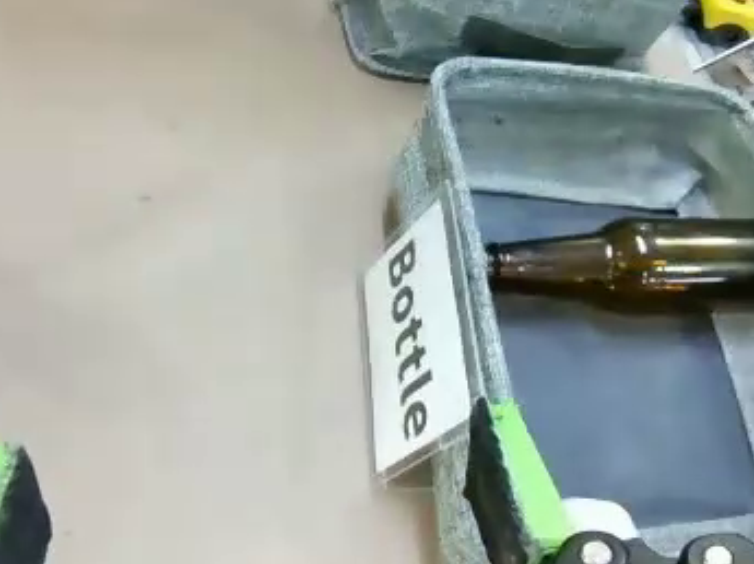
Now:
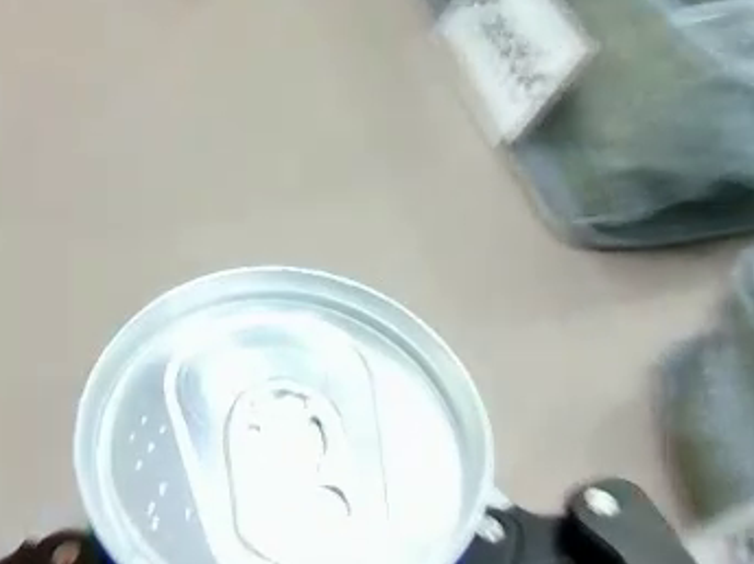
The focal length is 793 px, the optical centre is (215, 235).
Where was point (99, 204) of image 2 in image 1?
[22, 16]
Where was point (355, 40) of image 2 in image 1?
out of view
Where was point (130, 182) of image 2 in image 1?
[46, 4]
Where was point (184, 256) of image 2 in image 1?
[65, 48]
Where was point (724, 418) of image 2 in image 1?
[405, 175]
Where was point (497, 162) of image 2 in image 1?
[321, 12]
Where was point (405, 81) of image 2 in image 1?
out of view
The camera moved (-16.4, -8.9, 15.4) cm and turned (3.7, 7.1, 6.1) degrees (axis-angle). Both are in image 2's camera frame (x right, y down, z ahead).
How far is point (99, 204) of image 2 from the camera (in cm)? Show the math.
Match in image 1: (22, 16)
Lens distortion: too large to triangulate
Depth ≈ 37.8 cm
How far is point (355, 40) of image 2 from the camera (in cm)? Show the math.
Match in image 1: out of view, so can't triangulate
Depth ≈ 47.8 cm
